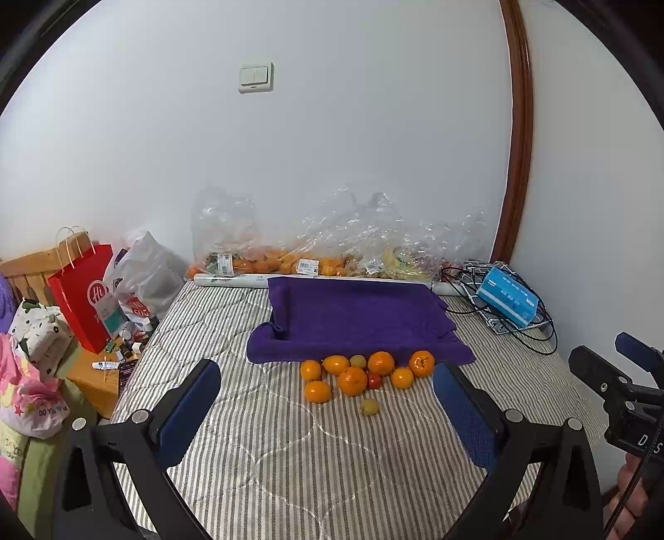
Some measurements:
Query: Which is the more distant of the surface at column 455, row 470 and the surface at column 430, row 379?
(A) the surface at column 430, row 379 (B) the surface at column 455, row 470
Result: (A) the surface at column 430, row 379
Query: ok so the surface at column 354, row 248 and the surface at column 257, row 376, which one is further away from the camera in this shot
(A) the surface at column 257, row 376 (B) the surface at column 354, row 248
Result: (B) the surface at column 354, row 248
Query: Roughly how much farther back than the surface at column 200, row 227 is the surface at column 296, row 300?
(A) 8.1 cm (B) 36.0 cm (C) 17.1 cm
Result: (A) 8.1 cm
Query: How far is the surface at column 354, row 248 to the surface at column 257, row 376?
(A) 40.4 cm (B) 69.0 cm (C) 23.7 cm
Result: (A) 40.4 cm
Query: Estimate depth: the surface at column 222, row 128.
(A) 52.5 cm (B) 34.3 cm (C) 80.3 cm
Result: (A) 52.5 cm
